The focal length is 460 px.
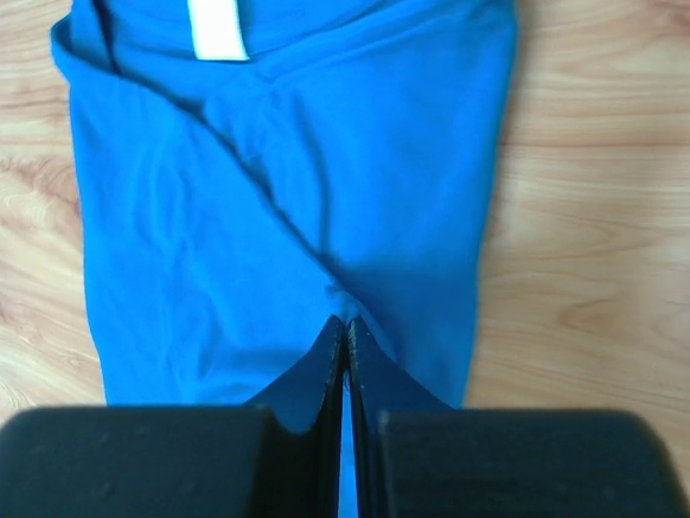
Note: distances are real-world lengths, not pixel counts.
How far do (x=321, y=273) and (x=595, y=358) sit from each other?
0.093m

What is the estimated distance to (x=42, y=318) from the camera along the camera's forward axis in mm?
322

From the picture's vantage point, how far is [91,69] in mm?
210

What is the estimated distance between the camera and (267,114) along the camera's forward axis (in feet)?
0.559

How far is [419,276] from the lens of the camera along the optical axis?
5.99 inches

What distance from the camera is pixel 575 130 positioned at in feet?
0.411

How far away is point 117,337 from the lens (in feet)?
0.803

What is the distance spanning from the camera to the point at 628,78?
117mm

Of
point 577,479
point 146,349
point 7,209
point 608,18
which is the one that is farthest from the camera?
point 7,209

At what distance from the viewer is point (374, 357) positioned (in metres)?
0.106

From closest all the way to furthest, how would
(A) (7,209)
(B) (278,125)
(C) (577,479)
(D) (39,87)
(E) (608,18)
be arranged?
(C) (577,479) → (E) (608,18) → (B) (278,125) → (D) (39,87) → (A) (7,209)

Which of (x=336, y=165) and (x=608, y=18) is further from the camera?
(x=336, y=165)

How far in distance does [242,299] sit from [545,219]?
12.3 centimetres

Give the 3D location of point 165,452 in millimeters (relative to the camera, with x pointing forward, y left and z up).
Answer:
(33, 13, -14)

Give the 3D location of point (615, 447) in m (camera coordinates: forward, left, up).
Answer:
(0.032, -0.020, -0.014)

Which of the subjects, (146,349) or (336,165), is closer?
(336,165)

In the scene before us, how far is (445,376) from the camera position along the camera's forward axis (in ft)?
0.515

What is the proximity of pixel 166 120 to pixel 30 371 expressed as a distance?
0.271 metres

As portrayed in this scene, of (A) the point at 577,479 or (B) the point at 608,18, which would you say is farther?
(B) the point at 608,18

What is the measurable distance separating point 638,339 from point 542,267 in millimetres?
33

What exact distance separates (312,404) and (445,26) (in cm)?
10.9

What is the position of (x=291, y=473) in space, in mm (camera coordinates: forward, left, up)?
(42, 5, -20)

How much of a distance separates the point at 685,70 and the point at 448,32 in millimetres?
60
